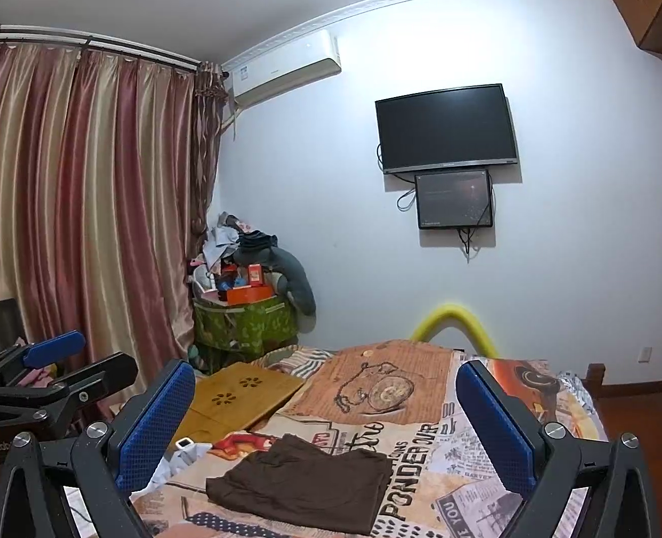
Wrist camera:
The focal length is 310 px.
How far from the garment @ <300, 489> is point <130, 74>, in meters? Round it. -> approx. 2.45m
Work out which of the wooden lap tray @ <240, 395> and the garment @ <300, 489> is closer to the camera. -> the garment
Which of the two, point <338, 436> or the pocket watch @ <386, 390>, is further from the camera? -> the pocket watch @ <386, 390>
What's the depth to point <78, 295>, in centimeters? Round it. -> approx. 126cm
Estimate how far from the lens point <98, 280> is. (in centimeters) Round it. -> approx. 136cm
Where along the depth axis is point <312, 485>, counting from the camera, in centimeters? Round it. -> approx. 41cm
